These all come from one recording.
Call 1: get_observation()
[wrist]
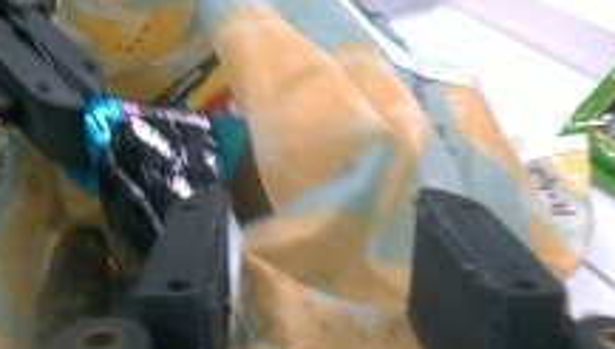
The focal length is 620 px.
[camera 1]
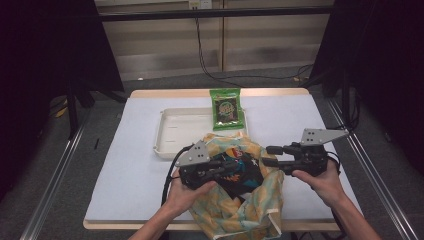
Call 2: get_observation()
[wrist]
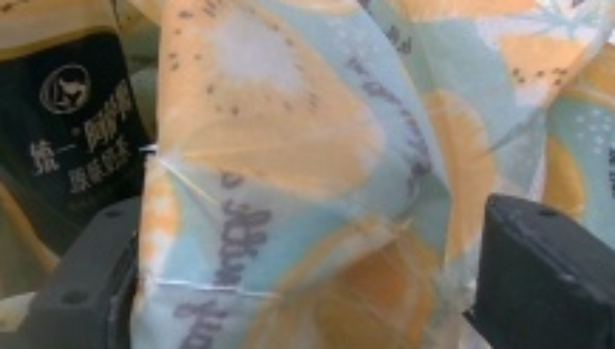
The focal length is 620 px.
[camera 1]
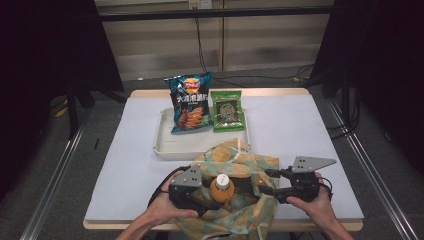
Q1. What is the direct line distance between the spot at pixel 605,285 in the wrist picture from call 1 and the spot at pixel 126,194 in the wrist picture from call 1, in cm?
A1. Estimated: 23.3 cm.

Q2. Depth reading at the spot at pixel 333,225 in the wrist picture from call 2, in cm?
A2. Its depth is about 9.4 cm.

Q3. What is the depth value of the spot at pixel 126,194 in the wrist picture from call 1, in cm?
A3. Estimated at 15.2 cm.

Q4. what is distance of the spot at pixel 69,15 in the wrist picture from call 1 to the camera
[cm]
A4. Its depth is about 19.2 cm.

